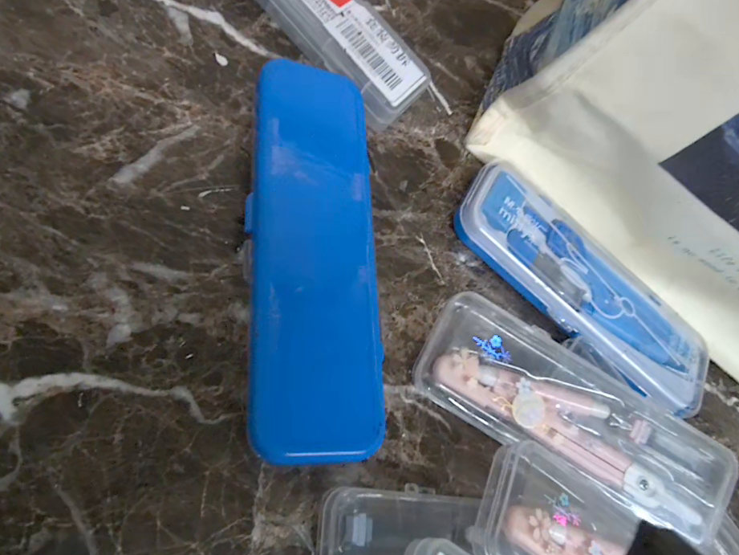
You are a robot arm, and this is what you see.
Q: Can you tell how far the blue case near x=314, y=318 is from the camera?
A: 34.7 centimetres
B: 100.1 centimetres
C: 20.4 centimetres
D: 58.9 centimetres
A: C
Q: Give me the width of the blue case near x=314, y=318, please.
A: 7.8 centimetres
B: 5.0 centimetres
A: B
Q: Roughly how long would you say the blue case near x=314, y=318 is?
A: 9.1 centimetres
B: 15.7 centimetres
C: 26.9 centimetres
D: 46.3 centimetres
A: B
